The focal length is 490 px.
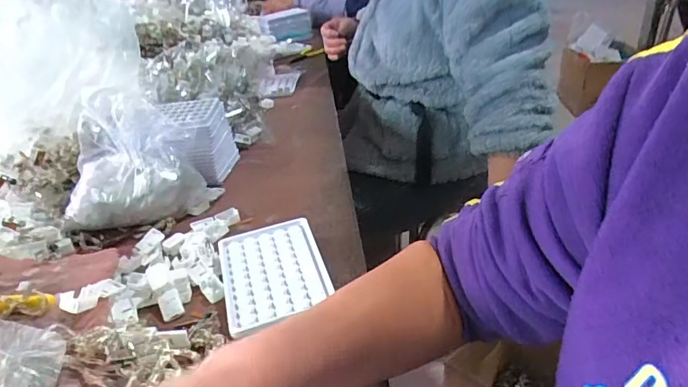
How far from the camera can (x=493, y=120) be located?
2.717 feet

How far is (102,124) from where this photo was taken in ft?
1.859

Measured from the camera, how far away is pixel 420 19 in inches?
37.01

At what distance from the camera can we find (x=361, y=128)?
1.017m

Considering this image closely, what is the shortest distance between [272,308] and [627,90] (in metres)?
0.318

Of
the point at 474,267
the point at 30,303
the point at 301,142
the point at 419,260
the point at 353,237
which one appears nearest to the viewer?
the point at 474,267

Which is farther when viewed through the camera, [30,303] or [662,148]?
[30,303]

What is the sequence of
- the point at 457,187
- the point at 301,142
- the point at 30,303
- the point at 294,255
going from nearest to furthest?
the point at 30,303 → the point at 294,255 → the point at 301,142 → the point at 457,187

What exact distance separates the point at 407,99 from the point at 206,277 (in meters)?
0.619

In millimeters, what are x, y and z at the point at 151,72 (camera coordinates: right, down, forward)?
(-282, -177, 715)

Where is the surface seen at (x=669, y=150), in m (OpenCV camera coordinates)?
(0.132, -0.017, 0.198)

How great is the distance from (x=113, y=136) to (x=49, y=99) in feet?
0.855

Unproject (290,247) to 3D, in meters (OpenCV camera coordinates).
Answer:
(-0.054, 0.055, 0.497)

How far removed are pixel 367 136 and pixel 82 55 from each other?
20.66 inches

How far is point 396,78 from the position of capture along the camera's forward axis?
0.985 meters

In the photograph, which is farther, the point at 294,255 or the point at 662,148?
the point at 294,255

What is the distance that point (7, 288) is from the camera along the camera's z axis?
437 millimetres

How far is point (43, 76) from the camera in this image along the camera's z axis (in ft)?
2.377

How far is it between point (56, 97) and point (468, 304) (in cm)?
69.9

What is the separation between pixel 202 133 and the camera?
0.625 metres

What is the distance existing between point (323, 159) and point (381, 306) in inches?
16.09

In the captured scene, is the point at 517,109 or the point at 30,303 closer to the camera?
the point at 30,303

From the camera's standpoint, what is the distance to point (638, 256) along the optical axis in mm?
208
